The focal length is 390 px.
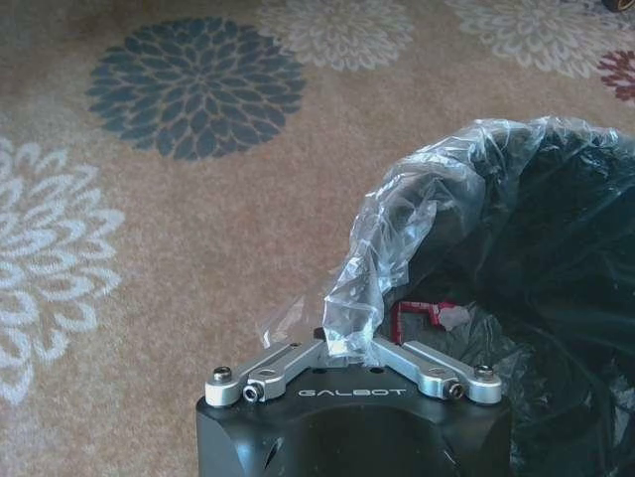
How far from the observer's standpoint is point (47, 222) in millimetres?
535

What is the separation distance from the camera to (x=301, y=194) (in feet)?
1.973

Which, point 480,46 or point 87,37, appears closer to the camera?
point 87,37

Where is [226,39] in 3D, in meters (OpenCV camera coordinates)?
(-0.182, -0.401, 0.763)

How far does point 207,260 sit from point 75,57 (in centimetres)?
48.6

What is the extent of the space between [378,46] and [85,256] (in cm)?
66.7

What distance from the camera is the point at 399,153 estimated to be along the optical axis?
0.664 m

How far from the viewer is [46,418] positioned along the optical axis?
42.2 cm

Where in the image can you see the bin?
(536, 258)

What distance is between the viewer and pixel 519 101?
2.493 ft

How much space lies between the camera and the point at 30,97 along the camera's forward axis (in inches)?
25.18

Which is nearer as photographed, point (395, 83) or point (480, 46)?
point (395, 83)

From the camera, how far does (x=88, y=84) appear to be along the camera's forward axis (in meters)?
0.667

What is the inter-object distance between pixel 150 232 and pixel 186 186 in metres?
0.090

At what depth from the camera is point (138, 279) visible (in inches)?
20.04

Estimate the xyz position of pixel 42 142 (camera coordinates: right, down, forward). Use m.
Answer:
(-0.428, -0.156, 0.598)

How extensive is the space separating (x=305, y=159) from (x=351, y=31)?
366 mm

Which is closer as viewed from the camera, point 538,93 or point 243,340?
point 243,340

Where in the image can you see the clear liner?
[362, 288]
